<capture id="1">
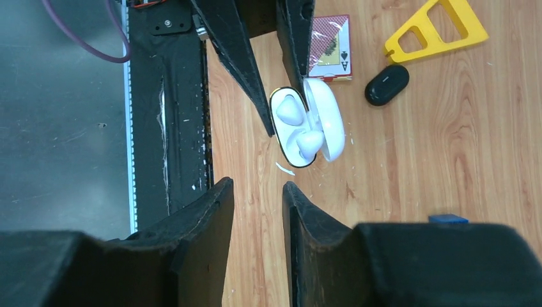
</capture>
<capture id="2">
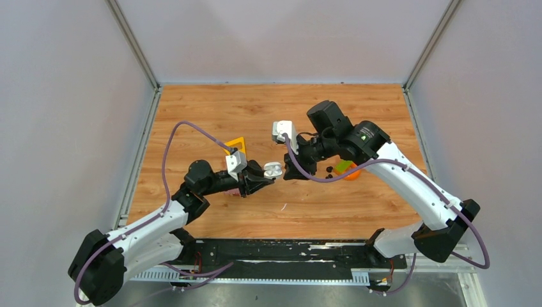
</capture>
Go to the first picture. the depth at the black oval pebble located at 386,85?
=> The depth is 37.5 centimetres.
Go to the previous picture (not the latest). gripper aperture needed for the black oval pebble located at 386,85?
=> The black oval pebble located at 386,85: about 3.7 centimetres.
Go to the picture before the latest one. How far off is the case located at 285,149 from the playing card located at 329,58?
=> I'd say 26.1 centimetres.
